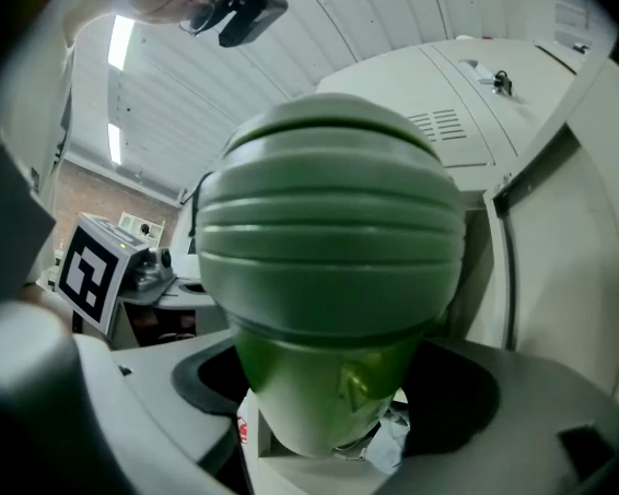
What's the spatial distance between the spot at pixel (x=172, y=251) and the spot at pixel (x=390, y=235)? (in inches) 169.2in
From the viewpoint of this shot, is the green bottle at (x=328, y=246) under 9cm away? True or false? true
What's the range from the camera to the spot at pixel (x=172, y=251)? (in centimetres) 310.4cm
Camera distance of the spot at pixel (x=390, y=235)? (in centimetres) 4.1cm
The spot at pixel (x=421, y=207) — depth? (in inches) 1.7in
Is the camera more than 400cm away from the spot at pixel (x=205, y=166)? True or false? false
